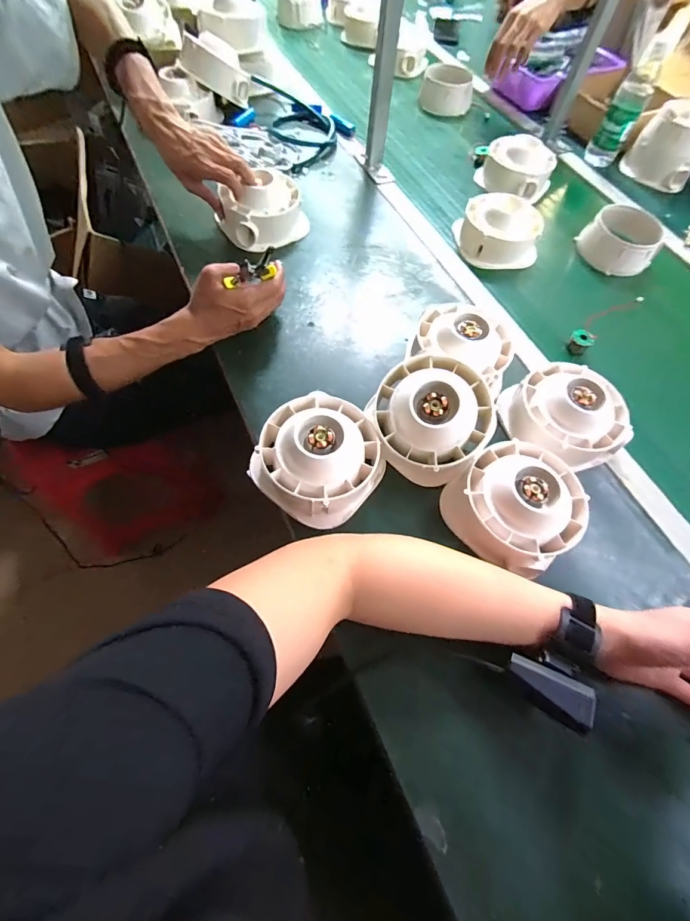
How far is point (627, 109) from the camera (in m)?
0.715
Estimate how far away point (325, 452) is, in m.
0.389
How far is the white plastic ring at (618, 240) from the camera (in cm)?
66.5
